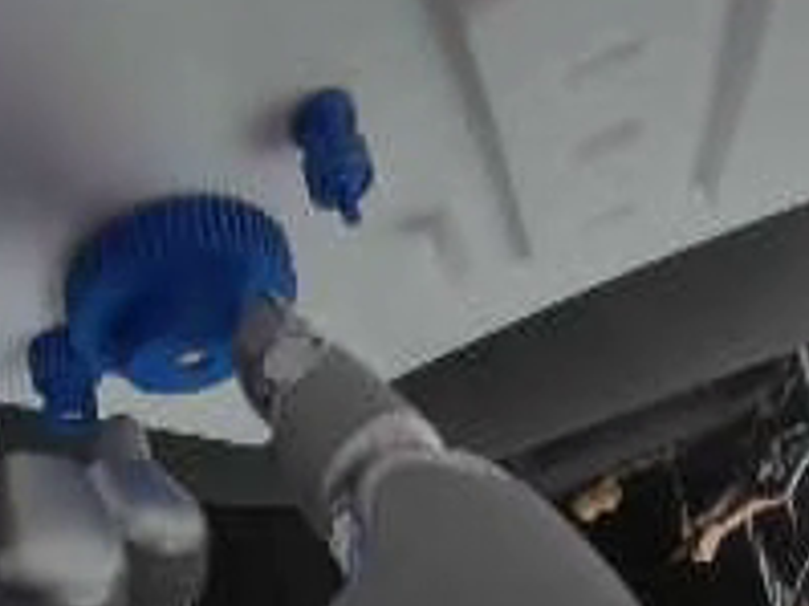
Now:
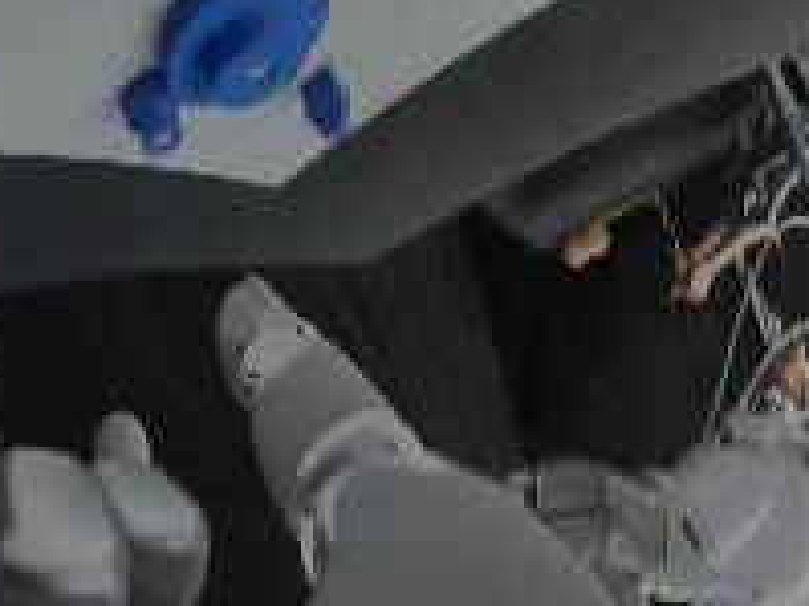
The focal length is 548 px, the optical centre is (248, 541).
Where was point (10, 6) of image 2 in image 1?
out of view
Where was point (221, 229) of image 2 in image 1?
[195, 475]
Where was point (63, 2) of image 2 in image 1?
out of view
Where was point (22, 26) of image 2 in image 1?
out of view
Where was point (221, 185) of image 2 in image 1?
[189, 437]
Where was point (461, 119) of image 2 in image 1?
[472, 397]
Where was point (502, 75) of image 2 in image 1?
[521, 357]
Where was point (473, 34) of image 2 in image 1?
[491, 317]
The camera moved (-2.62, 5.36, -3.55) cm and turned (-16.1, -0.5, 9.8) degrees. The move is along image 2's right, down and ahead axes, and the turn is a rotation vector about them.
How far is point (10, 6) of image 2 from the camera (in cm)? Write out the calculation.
Same point in image 1: out of view, so can't triangulate
Depth by eye ≈ 10.8 cm
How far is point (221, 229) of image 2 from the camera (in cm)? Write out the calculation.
Same point in image 1: (195, 475)
Lens distortion: too large to triangulate
Depth by eye ≈ 37.2 cm
